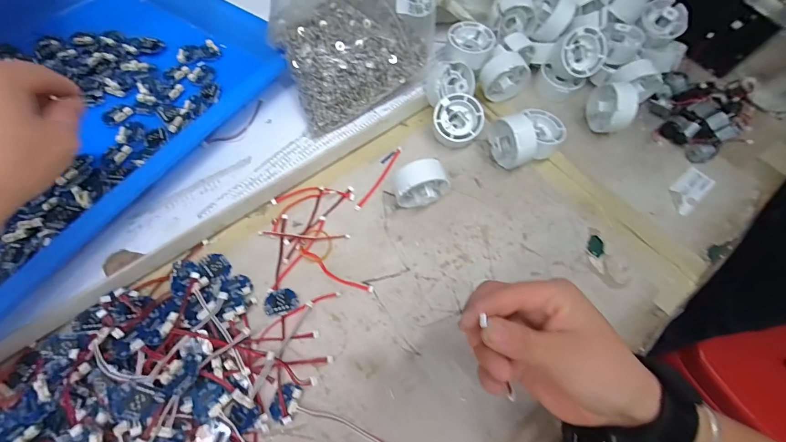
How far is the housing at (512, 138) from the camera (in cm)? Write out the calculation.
Endpoints: (512, 114), (512, 169)
True size ≈ 5.9 cm
Apparent size = 169 - 114 = 55 px
Focal length ≈ 340 px
Distance = focal length · true size / apparent size = 340 · 5.9 / 55 = 36.5 cm
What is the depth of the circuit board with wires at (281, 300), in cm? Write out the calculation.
Endpoints: (263, 302), (299, 302)
True size ≈ 3.2 cm
Apparent size = 299 - 263 = 36 px
Distance = focal length · true size / apparent size = 340 · 3.2 / 36 = 30.2 cm
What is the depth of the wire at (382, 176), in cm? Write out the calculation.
Endpoints: (400, 147), (357, 210)
True size ≈ 8.2 cm
Apparent size = √((400 - 357)² + (210 - 147)²) = 76 px
Distance = focal length · true size / apparent size = 340 · 8.2 / 76 = 36.7 cm
